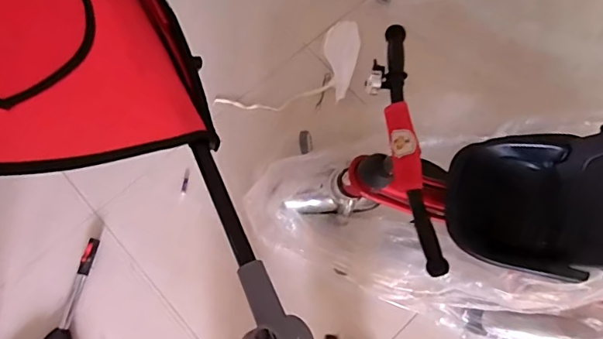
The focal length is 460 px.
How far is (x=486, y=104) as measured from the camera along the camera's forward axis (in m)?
1.41

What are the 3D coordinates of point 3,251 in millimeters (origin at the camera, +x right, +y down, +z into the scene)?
(-815, 223, 1269)

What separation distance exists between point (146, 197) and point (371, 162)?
0.73 metres

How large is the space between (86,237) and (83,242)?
0.65 inches

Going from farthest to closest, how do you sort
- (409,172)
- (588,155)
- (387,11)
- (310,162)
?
(387,11) > (310,162) > (588,155) > (409,172)

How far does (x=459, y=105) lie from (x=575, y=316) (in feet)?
2.16

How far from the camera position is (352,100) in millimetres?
1422

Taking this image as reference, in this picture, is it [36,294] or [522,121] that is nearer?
[522,121]

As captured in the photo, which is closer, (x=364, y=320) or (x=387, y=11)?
(x=364, y=320)

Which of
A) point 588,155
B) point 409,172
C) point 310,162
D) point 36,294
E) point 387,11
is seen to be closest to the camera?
point 409,172

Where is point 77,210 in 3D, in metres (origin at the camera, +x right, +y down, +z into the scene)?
(-0.622, 0.115, 1.290)

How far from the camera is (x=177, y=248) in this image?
51.67 inches

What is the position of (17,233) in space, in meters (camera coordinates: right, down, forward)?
(-0.779, 0.175, 1.272)

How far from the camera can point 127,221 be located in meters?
1.30

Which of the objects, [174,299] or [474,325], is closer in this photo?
[474,325]

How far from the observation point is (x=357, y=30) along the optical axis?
4.898 ft

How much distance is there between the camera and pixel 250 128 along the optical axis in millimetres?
1396

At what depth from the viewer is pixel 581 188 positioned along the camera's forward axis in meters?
0.89

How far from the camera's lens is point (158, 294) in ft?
4.22

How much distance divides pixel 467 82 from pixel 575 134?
57.9 centimetres

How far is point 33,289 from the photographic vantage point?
1.26 m

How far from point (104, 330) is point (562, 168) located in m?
1.17

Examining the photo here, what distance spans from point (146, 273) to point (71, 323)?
22.1 centimetres
